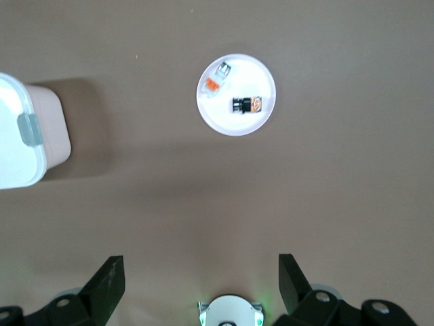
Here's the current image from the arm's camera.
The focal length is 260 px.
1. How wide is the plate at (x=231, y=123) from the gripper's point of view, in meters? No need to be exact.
My estimate is 0.19 m.
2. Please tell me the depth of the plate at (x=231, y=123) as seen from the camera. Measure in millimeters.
Close to 642 mm.
